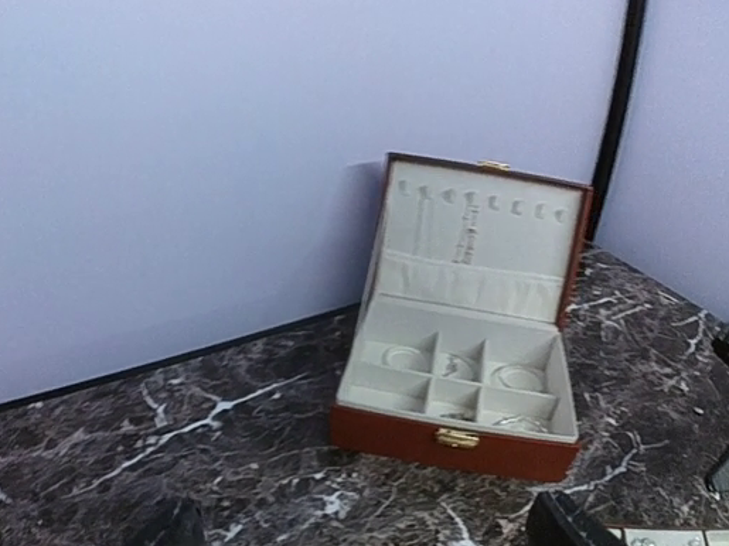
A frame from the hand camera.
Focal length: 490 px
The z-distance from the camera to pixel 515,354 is 54.7 cm.
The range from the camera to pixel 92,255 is 44.3 cm.
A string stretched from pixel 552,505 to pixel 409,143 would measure 56.1 cm.
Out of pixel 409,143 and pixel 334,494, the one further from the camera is pixel 409,143.
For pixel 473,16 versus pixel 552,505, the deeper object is pixel 473,16.
